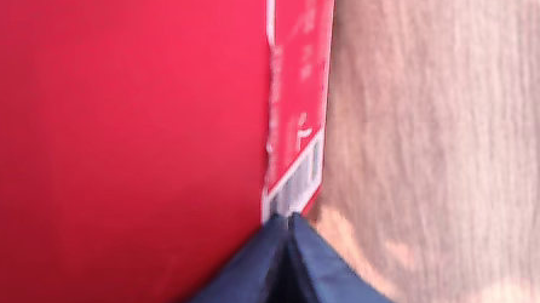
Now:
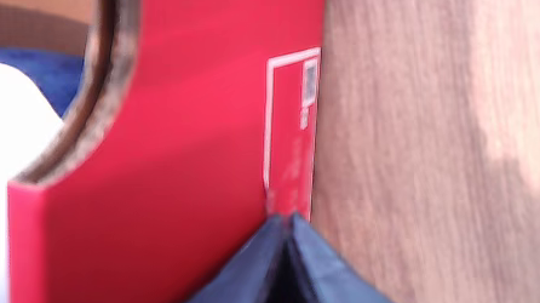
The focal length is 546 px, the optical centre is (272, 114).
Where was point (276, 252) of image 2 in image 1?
on the gripper
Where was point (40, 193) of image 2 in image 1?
moved
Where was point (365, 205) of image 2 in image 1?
[395, 59]
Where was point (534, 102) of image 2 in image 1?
out of view
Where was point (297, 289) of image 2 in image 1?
on the gripper
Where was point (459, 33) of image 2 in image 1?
out of view
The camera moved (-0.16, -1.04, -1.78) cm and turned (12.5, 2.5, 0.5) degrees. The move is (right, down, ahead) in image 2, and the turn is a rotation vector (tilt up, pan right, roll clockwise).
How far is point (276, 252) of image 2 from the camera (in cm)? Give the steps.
Same point in image 1: it moves with the camera, so can't triangulate
Depth by eye ≈ 10.9 cm
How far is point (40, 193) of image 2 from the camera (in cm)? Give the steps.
Same point in image 1: it moved, so can't triangulate
Depth by eye ≈ 6.0 cm
